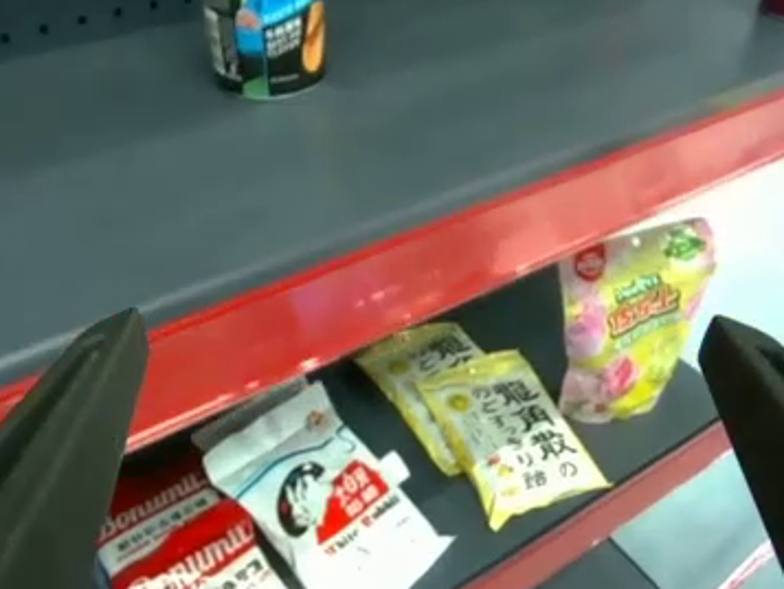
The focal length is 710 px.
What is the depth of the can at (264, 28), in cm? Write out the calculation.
True size ≈ 6.6 cm
Edge pixels: (206, 32), (322, 26)
Size in pixels = sqrt((322 - 206)^2 + (32 - 26)^2) = 116 px
Distance from the camera = focal length * true size / size in pixels = 710 * 6.6 / 116 = 40.4 cm
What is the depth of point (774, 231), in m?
1.99
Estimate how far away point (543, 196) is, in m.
0.34
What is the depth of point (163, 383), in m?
0.27
